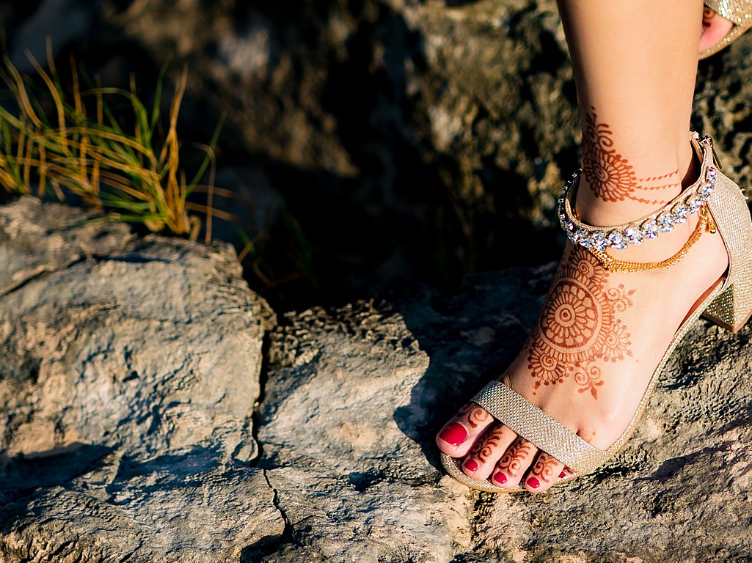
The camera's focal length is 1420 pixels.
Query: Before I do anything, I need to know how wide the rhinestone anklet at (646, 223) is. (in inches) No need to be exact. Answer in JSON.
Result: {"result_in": 3}
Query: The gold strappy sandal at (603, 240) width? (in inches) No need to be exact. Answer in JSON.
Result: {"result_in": 3}
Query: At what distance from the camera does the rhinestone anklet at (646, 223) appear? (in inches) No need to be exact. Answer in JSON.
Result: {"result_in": 25}
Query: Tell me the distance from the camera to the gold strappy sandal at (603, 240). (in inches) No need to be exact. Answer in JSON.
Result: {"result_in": 25}
